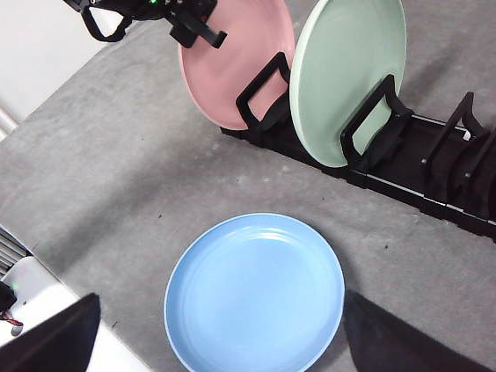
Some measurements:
the on-screen vertical direction for getting the blue plate at column 254, row 301 to the green plate at column 352, row 41 is up
In image coordinates, the gripper lies on the following side of the blue plate at column 254, row 301: left.
Best lateral move for the gripper to clear the green plate at column 352, row 41: left.
In order to be centred horizontally, the rack at column 412, row 171 would have to be shifted to the left.
the on-screen vertical direction for getting the rack at column 412, row 171 to the blue plate at column 254, row 301 is down
